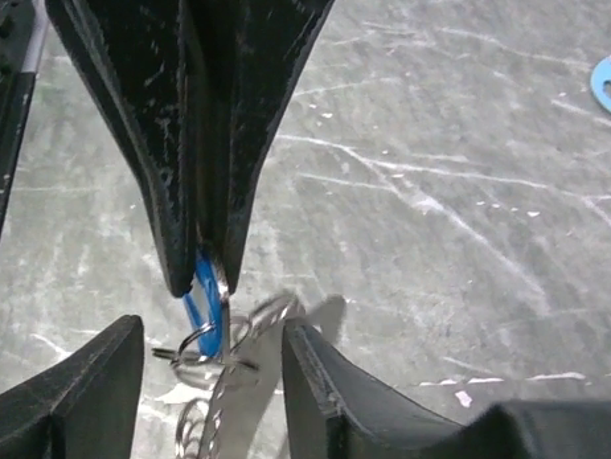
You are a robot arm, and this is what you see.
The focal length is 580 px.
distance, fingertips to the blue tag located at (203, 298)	0.9 inches
